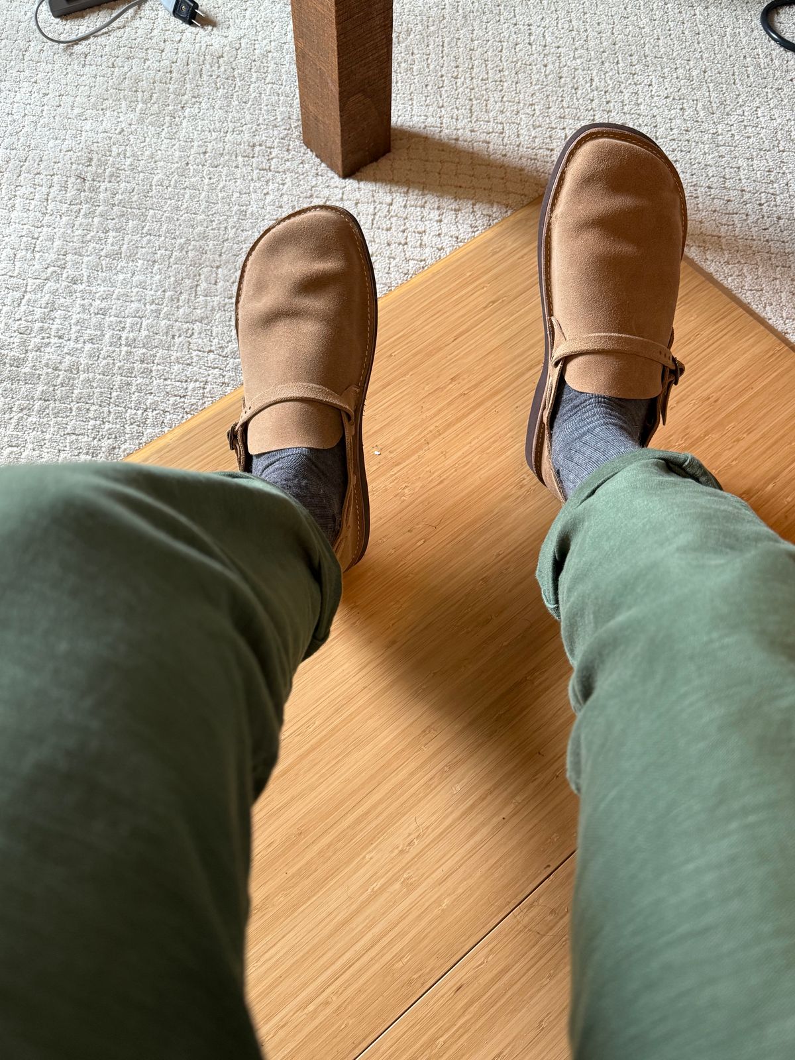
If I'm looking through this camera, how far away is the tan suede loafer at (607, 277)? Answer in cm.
about 78.2 cm

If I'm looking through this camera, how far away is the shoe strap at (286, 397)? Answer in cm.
about 73.5 cm

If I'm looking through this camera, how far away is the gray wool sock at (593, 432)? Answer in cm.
about 72.8 cm

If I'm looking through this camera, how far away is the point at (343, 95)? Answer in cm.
about 84.1 cm

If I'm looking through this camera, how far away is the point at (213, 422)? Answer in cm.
about 78.8 cm

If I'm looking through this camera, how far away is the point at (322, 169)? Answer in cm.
about 92.5 cm

